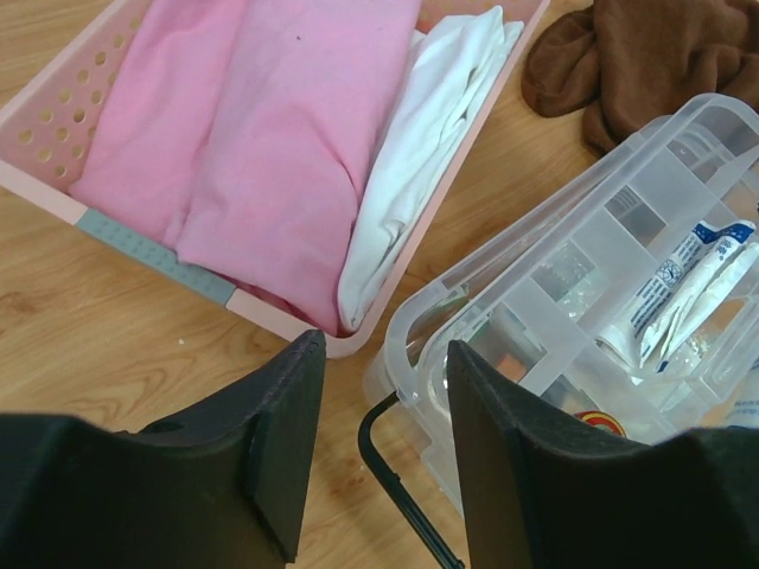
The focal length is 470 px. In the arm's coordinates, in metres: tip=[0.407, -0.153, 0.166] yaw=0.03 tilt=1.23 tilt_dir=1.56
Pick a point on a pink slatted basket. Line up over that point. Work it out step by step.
Pink slatted basket: pixel (49, 125)
Going straight down, the gripper lands at: (353, 401)
Gap right in the picture ≈ -0.174 m
Gap up in the picture ≈ 0.126 m
Picture right, in the arm's axes = (cos(yaw), sin(yaw)) = (cos(0.03), sin(0.03)) = (1.000, 0.030)
Picture up, in the arm's axes = (-sin(yaw), cos(yaw)) = (-0.030, 1.000)
Move = gap right × picture right + gap up × picture up = -0.174 × (1.000, 0.030) + 0.126 × (-0.030, 1.000) = (-0.178, 0.121) m
Goal = tip + move = (0.407, -0.153) + (-0.178, 0.121) = (0.229, -0.032) m
Length of the move = √((-0.178)² + 0.121²) = 0.215 m
Lined up before the move (within 0.02 m)? 0.215 ≥ 0.02, so no
